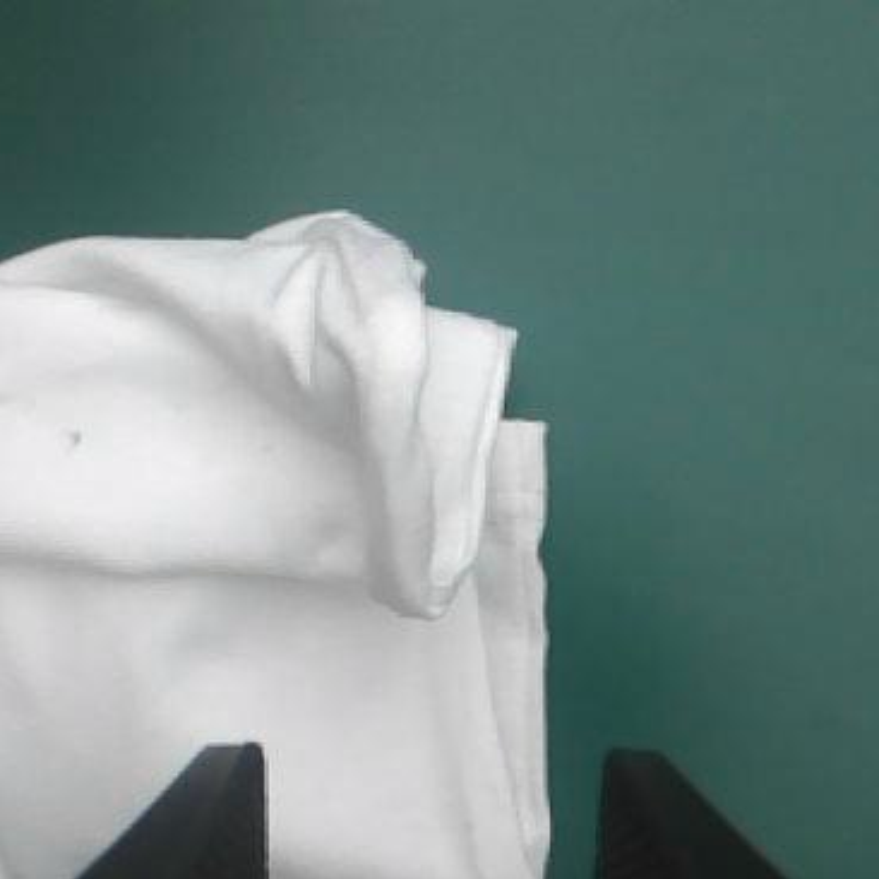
Question: After a 0.08 m push forward along its pointing axis, is the end effector still shy of the white cloth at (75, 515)?
Answer: Yes.

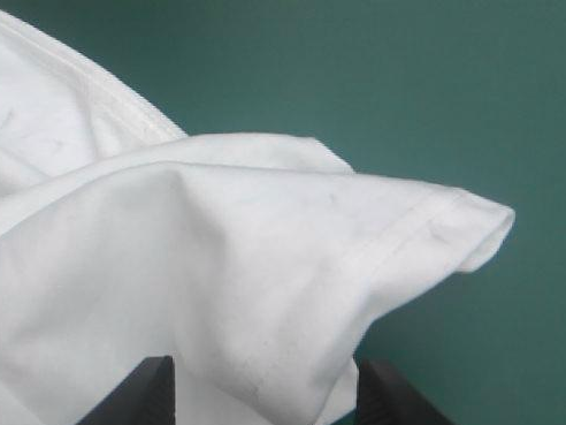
Question: After a 0.082 m push forward along its pointing axis, is the end effector still shy of the white cloth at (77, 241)?
Answer: No.

